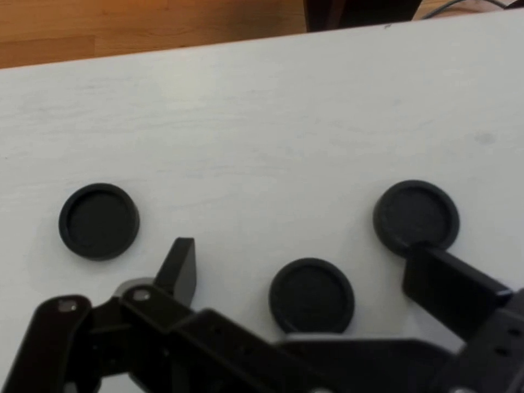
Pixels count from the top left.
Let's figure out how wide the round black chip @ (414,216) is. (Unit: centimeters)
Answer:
around 3.2 centimeters
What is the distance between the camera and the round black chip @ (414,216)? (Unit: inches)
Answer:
around 6.2 inches
